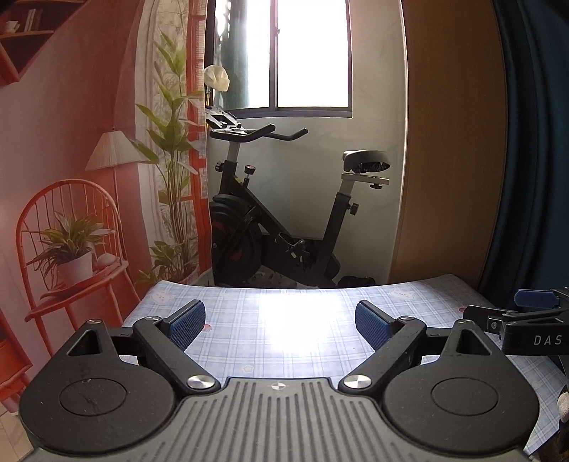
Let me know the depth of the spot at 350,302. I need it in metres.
0.60 m
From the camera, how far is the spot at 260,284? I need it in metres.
1.48 m
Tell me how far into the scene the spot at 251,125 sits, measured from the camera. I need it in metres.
1.45 m
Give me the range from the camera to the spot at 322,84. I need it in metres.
1.36 m
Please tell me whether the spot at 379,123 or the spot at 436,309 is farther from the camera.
the spot at 379,123
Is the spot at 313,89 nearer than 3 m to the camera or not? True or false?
true
